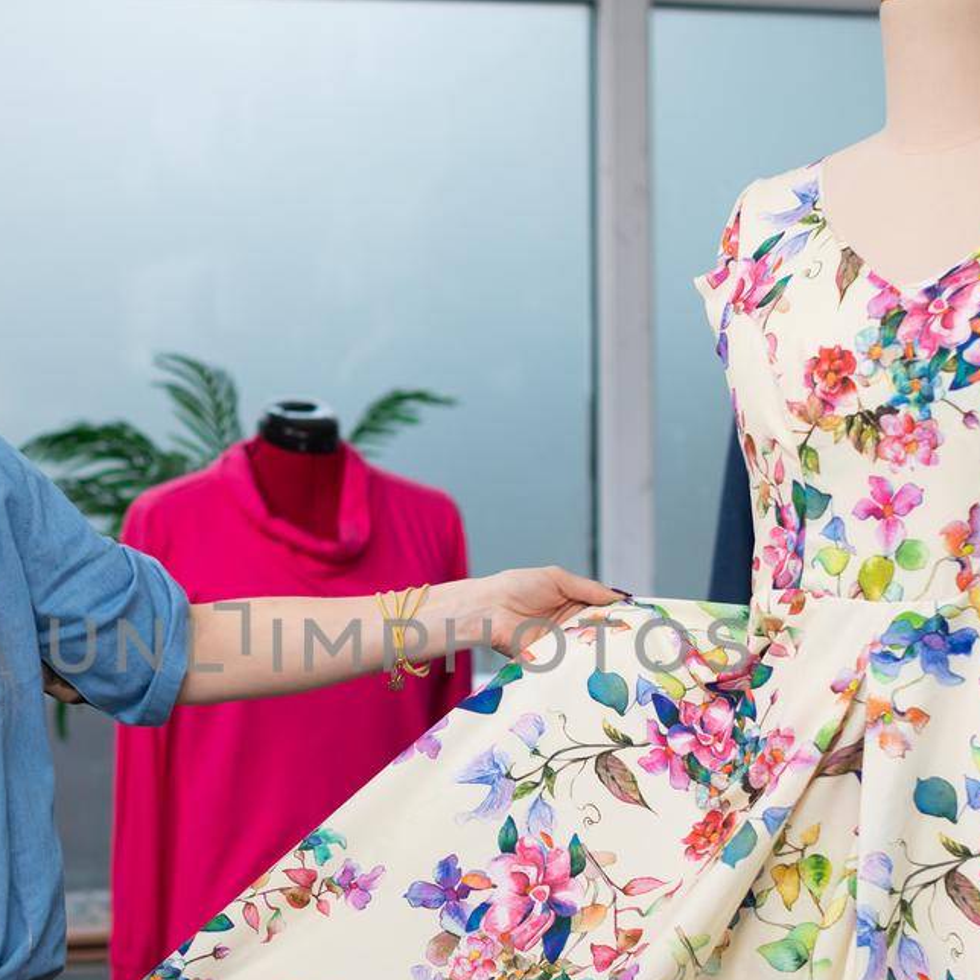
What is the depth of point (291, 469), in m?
3.143
